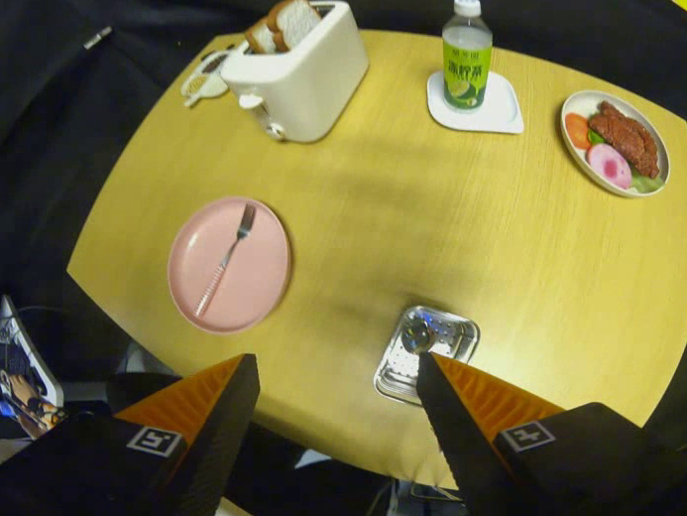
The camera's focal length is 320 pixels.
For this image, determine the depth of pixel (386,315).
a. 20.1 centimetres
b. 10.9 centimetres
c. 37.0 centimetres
c.
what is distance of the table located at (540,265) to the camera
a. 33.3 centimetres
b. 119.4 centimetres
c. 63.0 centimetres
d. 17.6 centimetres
a.
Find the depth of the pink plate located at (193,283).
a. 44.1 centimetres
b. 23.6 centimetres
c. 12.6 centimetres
a.
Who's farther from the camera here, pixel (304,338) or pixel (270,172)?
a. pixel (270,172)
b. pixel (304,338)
a.
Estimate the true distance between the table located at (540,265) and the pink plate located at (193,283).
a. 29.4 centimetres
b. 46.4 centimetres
b.
